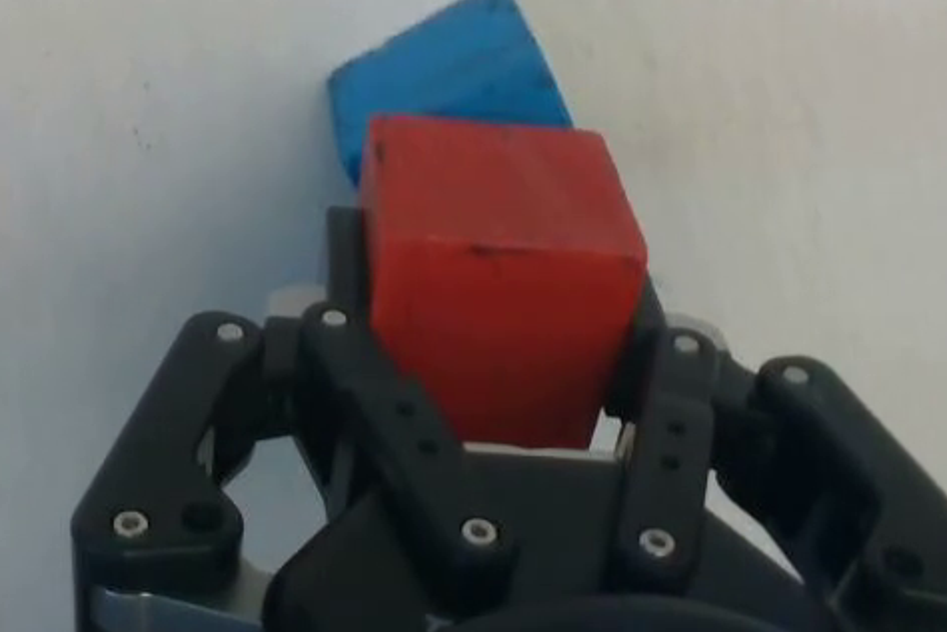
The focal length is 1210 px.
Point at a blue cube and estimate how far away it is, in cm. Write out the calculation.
Pixel: (450, 77)
Endpoints: (334, 132), (540, 50)
Size in pixels = √((540 − 334)² + (132 − 50)²) = 222 px
Physical size ≈ 5.0 cm
Depth = focal length × physical size / size in pixels = 1210 × 5.0 / 222 = 27.3 cm
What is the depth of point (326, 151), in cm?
32.4
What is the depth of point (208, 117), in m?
0.317
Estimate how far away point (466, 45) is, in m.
0.284
